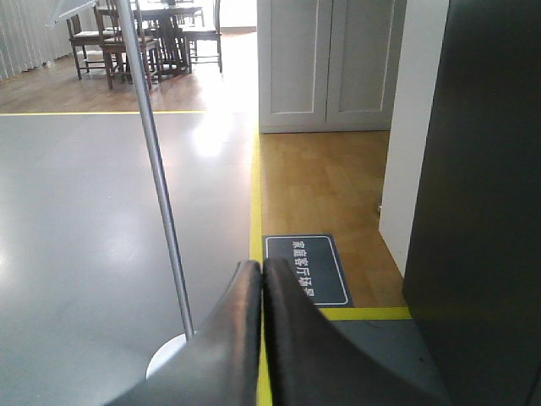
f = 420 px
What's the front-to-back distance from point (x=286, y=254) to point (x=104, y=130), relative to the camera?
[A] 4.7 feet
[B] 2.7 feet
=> A
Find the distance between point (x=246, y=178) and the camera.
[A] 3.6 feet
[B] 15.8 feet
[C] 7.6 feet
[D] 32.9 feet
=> C
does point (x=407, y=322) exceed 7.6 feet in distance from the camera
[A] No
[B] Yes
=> A
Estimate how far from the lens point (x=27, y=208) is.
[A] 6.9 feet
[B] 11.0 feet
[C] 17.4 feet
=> A
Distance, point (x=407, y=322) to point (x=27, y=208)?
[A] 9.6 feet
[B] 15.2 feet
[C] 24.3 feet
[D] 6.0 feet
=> D
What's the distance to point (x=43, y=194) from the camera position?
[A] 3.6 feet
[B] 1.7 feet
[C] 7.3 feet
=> C
